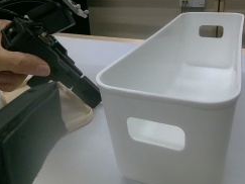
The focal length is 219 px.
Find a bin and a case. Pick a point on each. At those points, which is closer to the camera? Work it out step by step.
Bin: at (170, 105), depth ≈ 13.2 cm
Case: at (77, 111), depth ≈ 29.4 cm
Compare the depths: 13.2 < 29.4
Closer to the camera: bin
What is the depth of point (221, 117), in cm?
12.8
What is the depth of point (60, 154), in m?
0.23
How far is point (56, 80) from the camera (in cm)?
25.7
